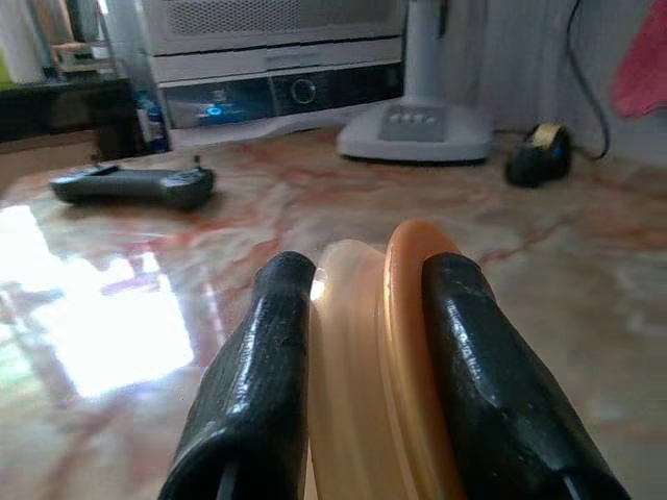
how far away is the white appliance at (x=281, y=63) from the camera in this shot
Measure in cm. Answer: Looks like 76.2 centimeters.
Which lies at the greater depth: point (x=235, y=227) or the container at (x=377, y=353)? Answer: Point (x=235, y=227), by depth.
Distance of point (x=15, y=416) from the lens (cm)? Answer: It's roughly 23.2 centimeters from the lens.
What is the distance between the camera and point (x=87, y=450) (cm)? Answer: The camera is 21.3 centimeters from point (x=87, y=450).
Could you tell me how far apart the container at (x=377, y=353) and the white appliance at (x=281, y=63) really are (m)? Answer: About 0.781 meters apart.
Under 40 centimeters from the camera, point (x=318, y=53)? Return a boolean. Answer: False
